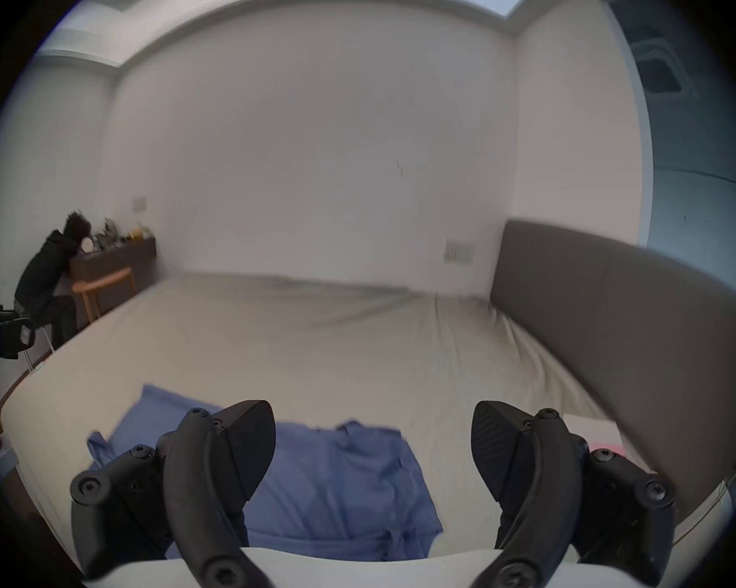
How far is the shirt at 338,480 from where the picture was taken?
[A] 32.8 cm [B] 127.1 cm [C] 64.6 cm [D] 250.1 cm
A
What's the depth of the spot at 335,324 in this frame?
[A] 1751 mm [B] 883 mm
B
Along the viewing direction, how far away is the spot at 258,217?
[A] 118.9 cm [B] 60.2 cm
A
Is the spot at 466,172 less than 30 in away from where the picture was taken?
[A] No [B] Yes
A
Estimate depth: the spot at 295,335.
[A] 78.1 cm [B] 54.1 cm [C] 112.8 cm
A
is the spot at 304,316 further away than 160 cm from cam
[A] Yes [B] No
B
